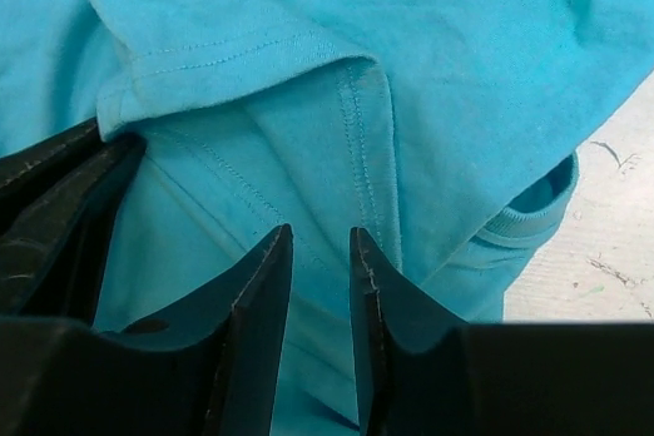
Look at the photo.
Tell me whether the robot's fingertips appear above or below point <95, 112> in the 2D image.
below
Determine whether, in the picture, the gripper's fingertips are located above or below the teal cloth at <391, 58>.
below
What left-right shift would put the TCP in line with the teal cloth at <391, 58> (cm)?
2.3 cm right
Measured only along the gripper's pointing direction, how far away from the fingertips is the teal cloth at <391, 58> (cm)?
roughly 5.2 cm
